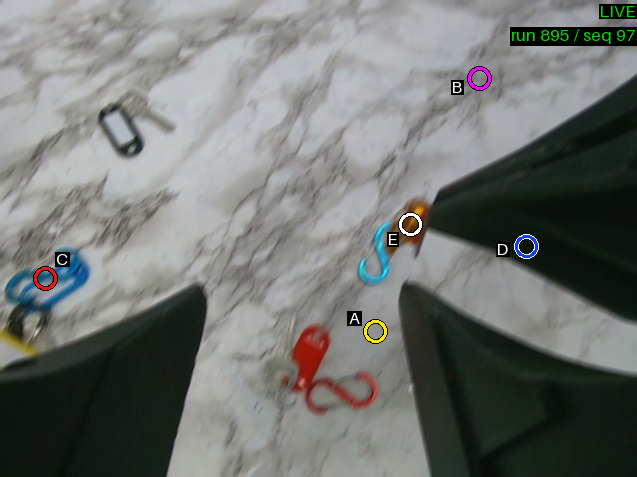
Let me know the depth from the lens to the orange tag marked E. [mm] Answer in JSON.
{"result_mm": 172}
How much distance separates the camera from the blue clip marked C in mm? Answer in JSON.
{"result_mm": 273}
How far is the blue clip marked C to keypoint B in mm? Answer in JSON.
{"result_mm": 409}
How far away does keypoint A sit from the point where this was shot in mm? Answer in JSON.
{"result_mm": 295}
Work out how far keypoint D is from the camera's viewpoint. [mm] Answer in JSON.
{"result_mm": 142}
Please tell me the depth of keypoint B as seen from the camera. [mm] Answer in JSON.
{"result_mm": 376}
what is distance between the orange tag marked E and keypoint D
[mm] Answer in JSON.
{"result_mm": 48}
